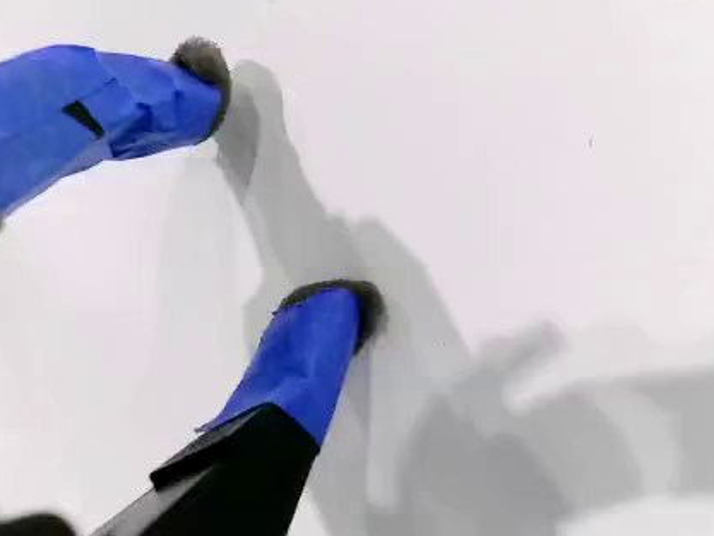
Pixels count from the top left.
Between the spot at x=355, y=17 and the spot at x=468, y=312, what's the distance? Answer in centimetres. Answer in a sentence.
The distance from the spot at x=355, y=17 to the spot at x=468, y=312 is 5.5cm.
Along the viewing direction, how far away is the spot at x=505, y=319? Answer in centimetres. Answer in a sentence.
The estimated depth of the spot at x=505, y=319 from the camera is 13.2cm.
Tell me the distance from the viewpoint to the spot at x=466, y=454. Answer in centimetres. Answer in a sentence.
From the lens, the spot at x=466, y=454 is about 14.4cm away.
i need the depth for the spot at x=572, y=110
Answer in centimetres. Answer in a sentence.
The distance from the camera to the spot at x=572, y=110 is 11.7cm.
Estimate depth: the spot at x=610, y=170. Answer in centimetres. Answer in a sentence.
From the look of it, the spot at x=610, y=170 is 11.6cm from the camera.
